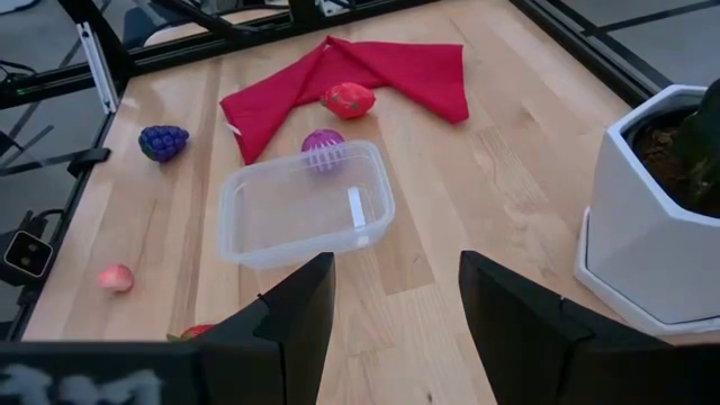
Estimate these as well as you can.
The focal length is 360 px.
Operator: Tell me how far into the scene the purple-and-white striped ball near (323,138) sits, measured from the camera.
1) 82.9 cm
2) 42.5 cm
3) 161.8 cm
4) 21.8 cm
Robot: 2
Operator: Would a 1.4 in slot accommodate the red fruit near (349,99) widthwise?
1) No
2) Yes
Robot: 1
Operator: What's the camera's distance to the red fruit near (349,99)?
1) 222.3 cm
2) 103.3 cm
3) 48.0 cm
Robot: 3
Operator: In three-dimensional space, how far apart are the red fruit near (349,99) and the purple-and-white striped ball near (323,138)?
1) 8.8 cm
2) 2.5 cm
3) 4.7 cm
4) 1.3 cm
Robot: 1
